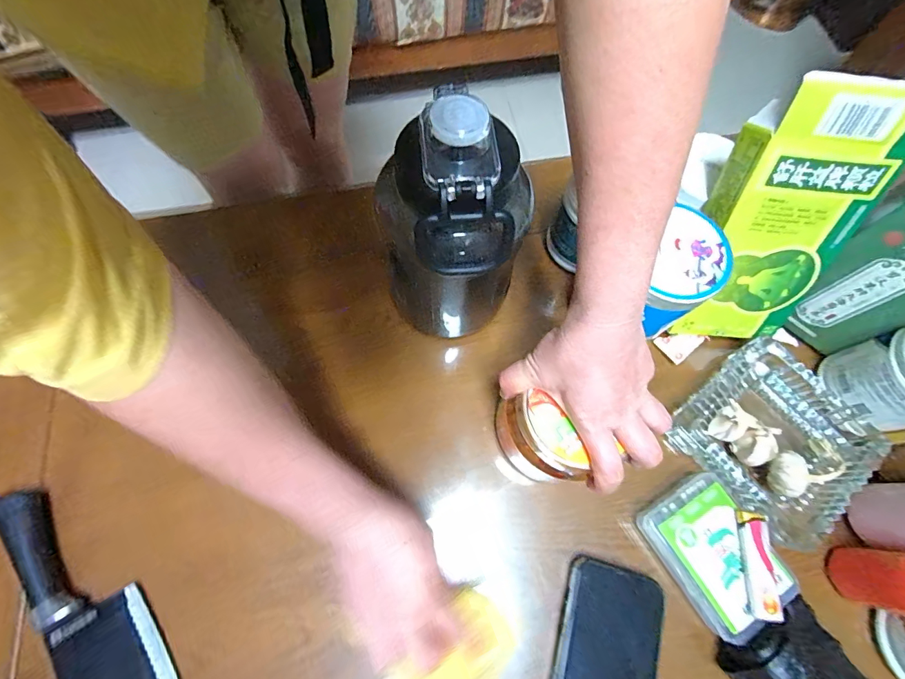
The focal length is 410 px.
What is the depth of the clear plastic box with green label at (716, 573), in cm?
36.5
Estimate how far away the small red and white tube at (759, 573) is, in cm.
34.2
